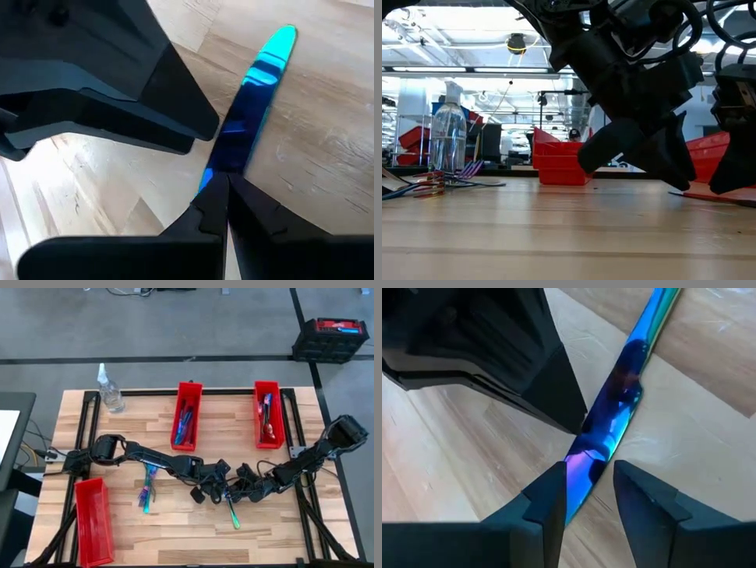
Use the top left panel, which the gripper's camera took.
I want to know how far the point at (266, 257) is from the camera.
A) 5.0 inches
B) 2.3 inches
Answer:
B
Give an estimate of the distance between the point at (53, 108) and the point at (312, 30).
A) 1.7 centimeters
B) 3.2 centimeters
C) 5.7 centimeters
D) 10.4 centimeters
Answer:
D
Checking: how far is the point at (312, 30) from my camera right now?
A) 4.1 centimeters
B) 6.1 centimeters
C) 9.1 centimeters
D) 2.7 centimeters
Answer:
C
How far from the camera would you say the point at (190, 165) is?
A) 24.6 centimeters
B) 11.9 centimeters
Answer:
B
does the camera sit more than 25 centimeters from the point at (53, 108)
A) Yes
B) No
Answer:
B
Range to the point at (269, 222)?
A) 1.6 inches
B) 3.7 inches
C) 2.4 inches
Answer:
C
